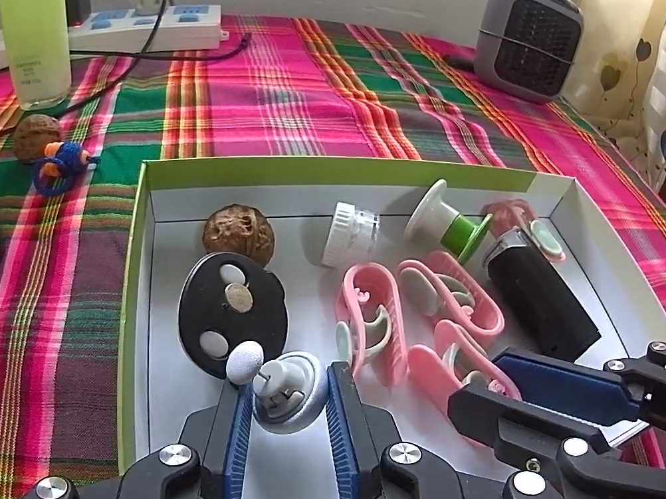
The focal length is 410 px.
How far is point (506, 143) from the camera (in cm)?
28.2
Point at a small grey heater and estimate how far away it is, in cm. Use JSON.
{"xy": [532, 28], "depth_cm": 30.7}
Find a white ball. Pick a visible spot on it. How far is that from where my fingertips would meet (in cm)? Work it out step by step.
Where the fingertips would meet: pixel (286, 378), depth ~ 13.1 cm
White ball: pixel (248, 358), depth ~ 10.8 cm
Ahead = object depth - fingertip depth = 10.8 - 13.1 = -2.3 cm
Right of the fingertips ~ -1.0 cm
Down from the fingertips ~ -1.1 cm
Total distance = sqrt(ahead**2 + right**2 + down**2) = sqrt((-2.3)**2 + (-1.0)**2 + (-1.1)**2) = 2.7 cm
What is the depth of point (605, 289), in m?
0.18
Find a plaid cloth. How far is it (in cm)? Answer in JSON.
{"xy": [12, 382], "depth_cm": 12.5}
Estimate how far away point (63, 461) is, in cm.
11.2
